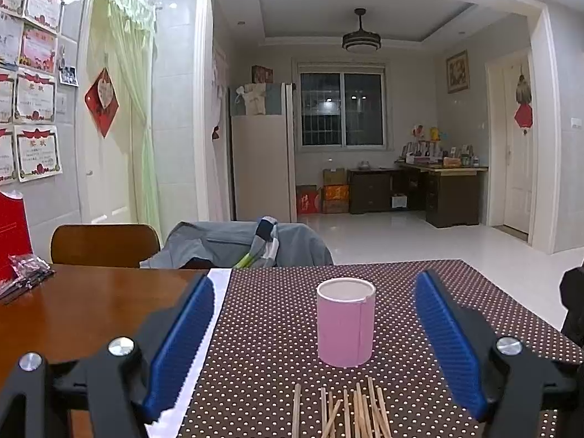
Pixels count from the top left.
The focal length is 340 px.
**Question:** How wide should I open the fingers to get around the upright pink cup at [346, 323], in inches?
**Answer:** around 3.0 in

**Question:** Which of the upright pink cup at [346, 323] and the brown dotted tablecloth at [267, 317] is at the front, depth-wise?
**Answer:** the upright pink cup

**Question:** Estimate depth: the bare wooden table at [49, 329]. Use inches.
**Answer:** around 17.5 in

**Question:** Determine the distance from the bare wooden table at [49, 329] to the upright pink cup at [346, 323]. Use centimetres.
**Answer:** around 53.2 cm

